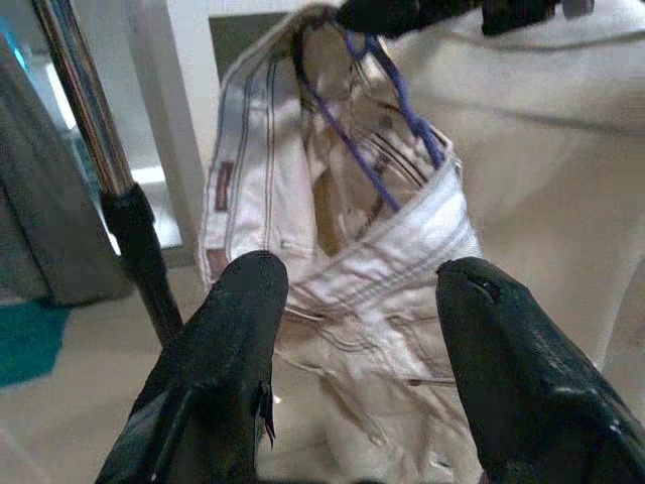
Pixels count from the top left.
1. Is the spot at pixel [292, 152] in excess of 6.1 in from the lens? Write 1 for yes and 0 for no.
1
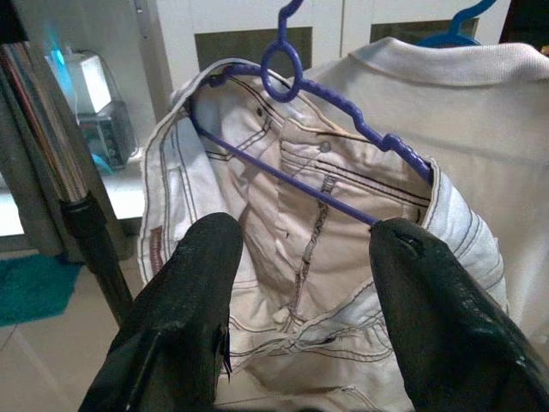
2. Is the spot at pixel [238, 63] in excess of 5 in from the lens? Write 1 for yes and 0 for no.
1
